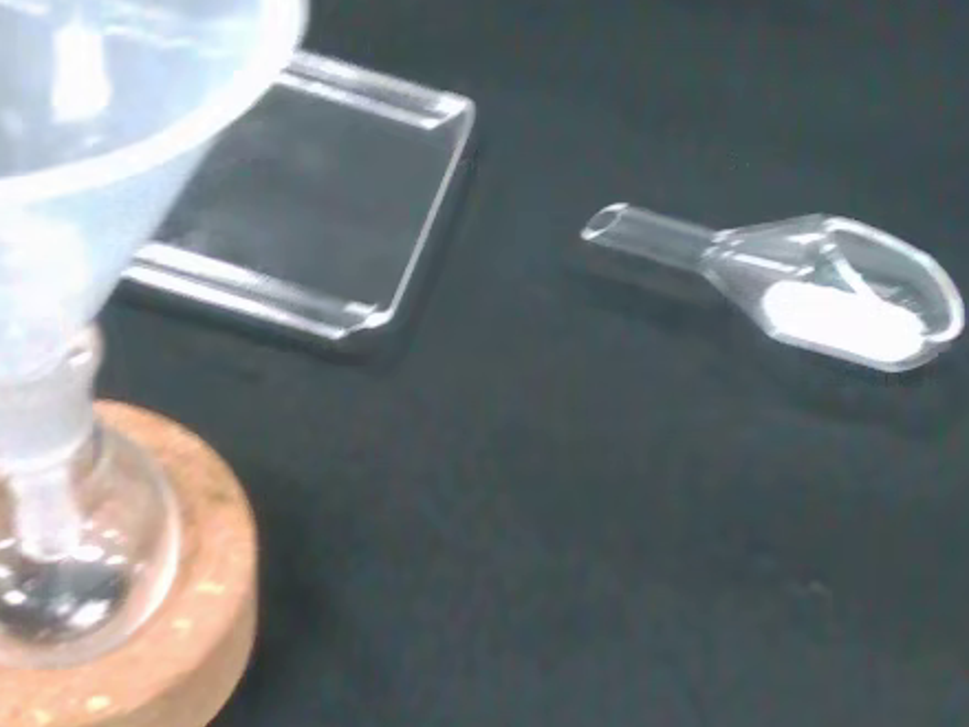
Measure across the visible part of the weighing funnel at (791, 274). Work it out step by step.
Real size: about 11.0 cm
Endpoints: (592, 218), (963, 323)
Apparent size = sqrt((963 - 592)^2 + (323 - 218)^2) = 386 px
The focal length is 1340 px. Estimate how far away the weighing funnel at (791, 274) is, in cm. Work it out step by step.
Distance = focal length * real size / apparent size = 1340 * 11.0 / 386 = 38.2 cm
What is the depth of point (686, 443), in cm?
34.8
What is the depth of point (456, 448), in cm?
33.5
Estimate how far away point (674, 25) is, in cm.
45.3
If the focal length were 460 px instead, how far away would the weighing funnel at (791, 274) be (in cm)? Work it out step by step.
Distance = focal length * real size / apparent size = 460 * 11.0 / 386 = 13.1 cm
